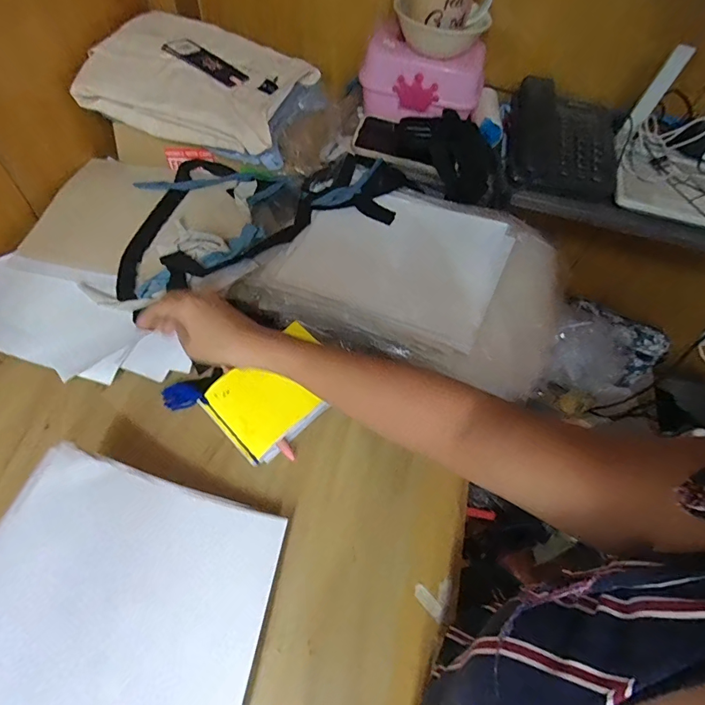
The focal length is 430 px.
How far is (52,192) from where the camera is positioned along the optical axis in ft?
1.94

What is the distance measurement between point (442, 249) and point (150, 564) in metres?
0.47

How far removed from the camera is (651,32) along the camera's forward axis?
0.65 m

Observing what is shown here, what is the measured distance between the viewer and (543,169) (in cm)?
60.9

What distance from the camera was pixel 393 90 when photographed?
0.62 m

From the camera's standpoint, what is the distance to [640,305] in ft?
3.17

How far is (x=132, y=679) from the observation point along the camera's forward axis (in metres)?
0.30

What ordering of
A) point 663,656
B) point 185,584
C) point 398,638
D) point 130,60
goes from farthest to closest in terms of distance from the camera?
point 130,60 → point 398,638 → point 185,584 → point 663,656

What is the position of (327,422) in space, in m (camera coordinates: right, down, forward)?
(-0.028, 0.077, 0.476)

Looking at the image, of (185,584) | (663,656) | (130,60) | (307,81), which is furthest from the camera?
(307,81)

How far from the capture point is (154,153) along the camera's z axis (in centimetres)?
64.7

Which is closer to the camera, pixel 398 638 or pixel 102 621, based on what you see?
pixel 102 621

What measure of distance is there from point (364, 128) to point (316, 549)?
594 mm

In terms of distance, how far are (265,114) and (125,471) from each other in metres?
0.46

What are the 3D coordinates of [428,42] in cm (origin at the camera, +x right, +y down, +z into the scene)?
(10.2, -41.5, 57.5)

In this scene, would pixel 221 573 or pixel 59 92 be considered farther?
pixel 59 92

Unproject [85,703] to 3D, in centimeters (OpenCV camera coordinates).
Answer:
(-17.6, 23.1, 28.3)

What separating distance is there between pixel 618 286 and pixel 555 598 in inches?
35.65

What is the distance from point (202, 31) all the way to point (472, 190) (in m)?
0.45

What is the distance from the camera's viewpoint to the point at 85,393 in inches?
18.64

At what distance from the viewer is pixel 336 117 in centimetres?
65.1

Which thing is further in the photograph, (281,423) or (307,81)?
(307,81)

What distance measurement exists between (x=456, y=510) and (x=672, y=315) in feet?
2.71
